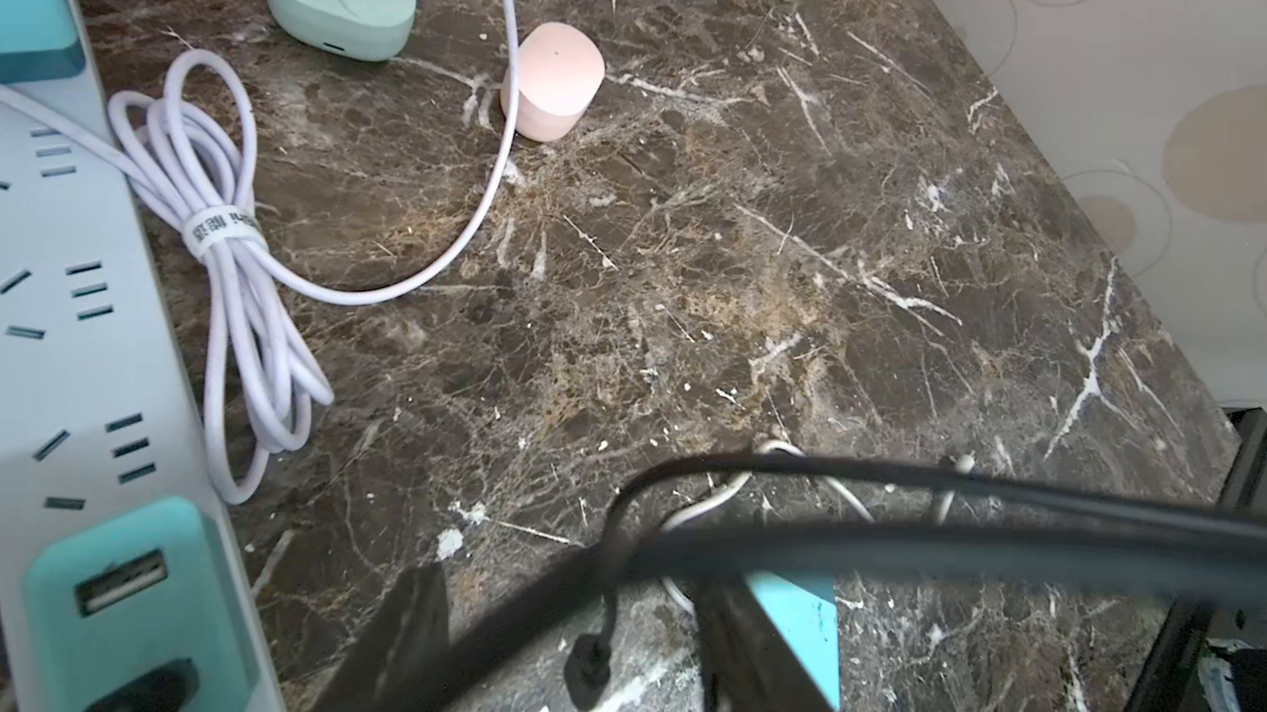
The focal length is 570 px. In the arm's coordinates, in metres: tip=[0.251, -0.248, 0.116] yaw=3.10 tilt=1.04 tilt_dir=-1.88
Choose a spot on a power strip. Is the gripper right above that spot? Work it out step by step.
Power strip: pixel (69, 376)
Spot straight below the gripper: (425, 608)
Gap right in the image ≈ -0.101 m
Gap up in the image ≈ 0.047 m
Image right, in the arm's axes = (cos(yaw), sin(yaw)) = (cos(3.10), sin(3.10)) = (-0.999, 0.042)
Image up, in the arm's axes = (-sin(yaw), cos(yaw)) = (-0.042, -0.999)
Move = gap right × image right + gap up × image up = -0.101 × (-0.999, 0.042) + 0.047 × (-0.042, -0.999) = (0.099, -0.051) m
New position = tip + move = (0.251, -0.248) + (0.099, -0.051) = (0.350, -0.299) m
Distance to move = √(0.099² + (-0.051)²) = 0.111 m
Lined up (within 0.02 m)? 0.111 ≥ 0.02, so no
